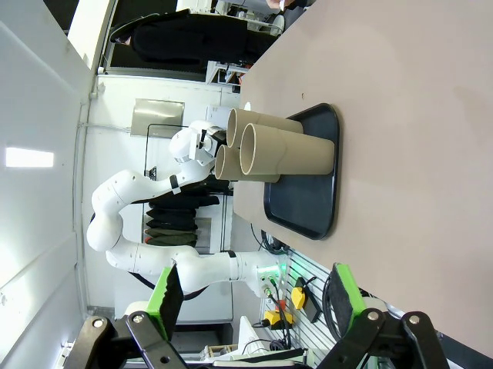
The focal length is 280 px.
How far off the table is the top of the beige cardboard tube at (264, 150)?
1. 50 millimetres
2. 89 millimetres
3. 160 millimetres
3
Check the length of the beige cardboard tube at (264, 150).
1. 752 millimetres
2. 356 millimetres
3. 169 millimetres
3
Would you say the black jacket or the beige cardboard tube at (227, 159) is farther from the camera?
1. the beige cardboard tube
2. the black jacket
2
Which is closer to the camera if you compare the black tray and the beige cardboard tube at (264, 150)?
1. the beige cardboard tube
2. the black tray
1
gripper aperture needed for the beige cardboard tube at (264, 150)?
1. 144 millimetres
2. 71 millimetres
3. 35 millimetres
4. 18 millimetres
2
